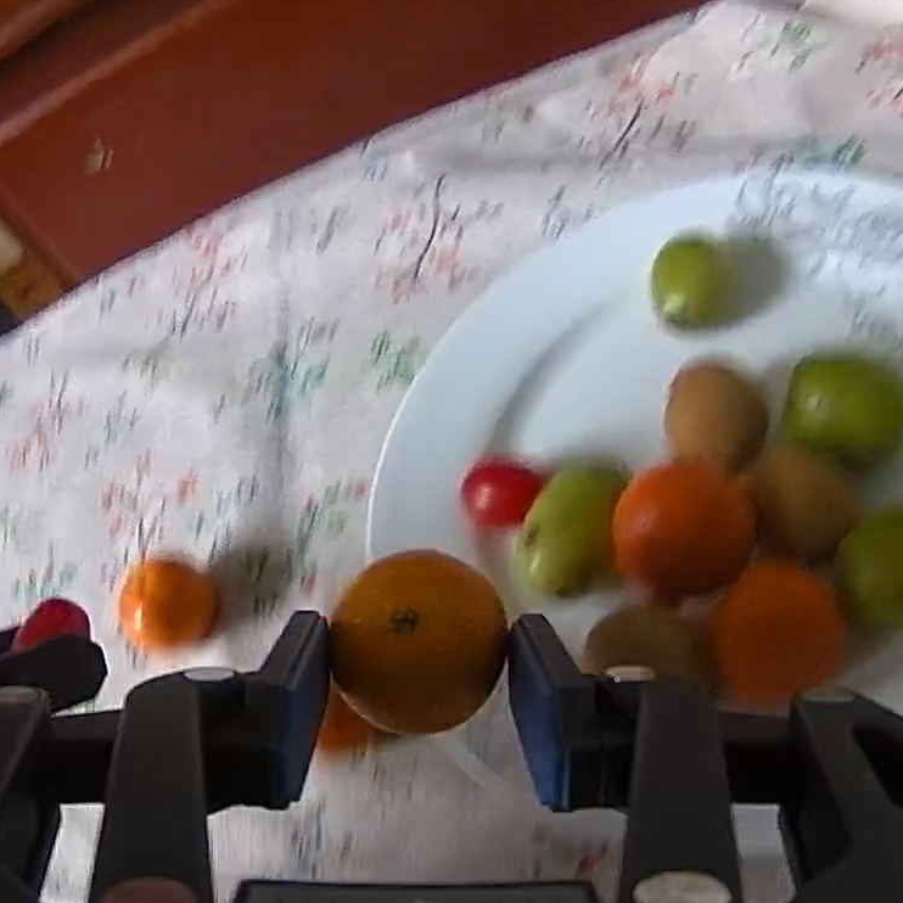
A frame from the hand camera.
How wide should I open the fingers to get around the orange near (x=685, y=523), in cm? No need to be exact.
Answer:
around 3 centimeters
So how far is the white plate near (x=557, y=369) from the cherry tomato near (x=497, y=495), in cm? No need to be exact.
Answer:
around 5 centimeters
What is the true 3D distance from the brown kiwi near (x=713, y=413) to the orange near (x=685, y=523), in cm? No need to be exact.
Answer:
around 4 centimeters
